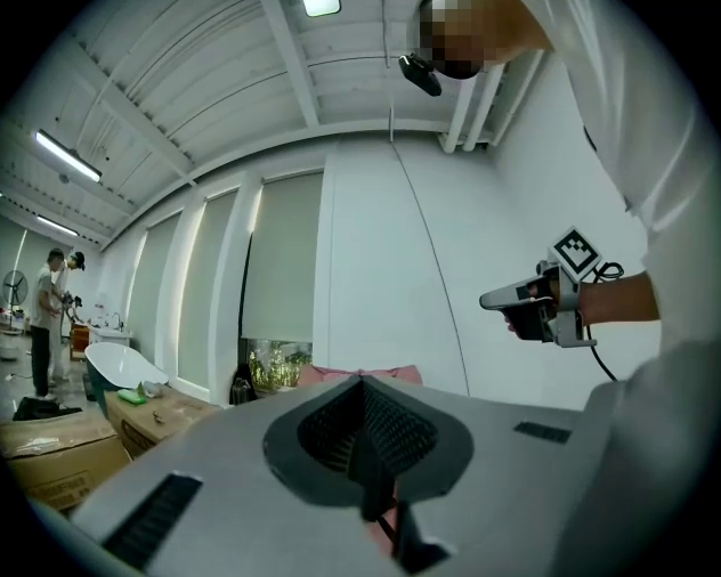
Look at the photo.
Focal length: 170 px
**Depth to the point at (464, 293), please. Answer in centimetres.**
93.9

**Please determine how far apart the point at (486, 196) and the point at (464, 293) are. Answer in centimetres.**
83.1

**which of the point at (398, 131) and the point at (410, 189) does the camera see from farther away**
point at (398, 131)

